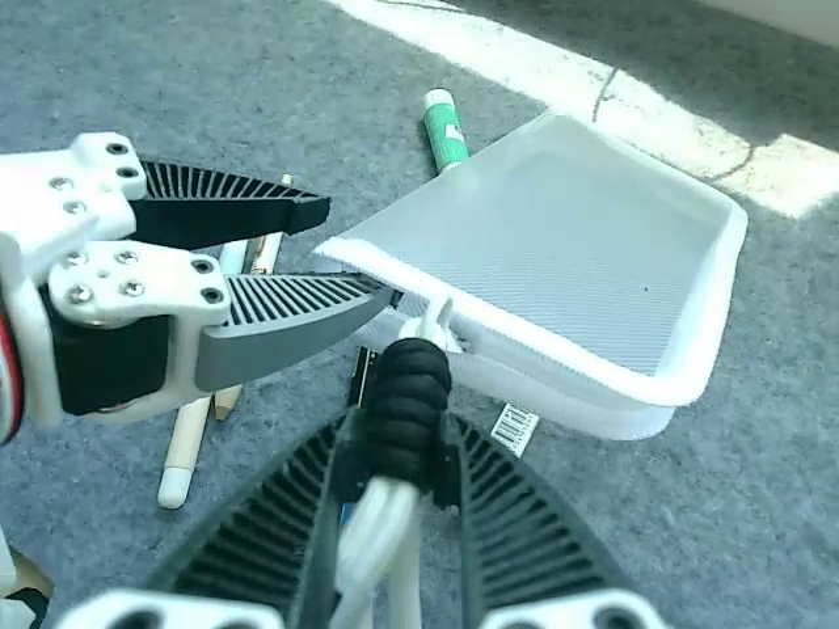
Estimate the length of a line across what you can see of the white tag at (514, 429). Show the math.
Physical size ≈ 1.6 cm
Edge pixels: (496, 420), (530, 437)
Size in the image = √((530 - 496)² + (437 - 420)²) = 38 px
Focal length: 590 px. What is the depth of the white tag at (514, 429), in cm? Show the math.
Distance = focal length · physical size / size in the image = 590 · 1.6 / 38 = 24.8 cm
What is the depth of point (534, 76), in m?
0.384
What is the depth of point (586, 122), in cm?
34.9
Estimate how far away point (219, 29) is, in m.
0.412
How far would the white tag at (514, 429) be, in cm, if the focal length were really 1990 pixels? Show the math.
Distance = focal length · physical size / size in the image = 1990 · 1.6 / 38 = 83.8 cm
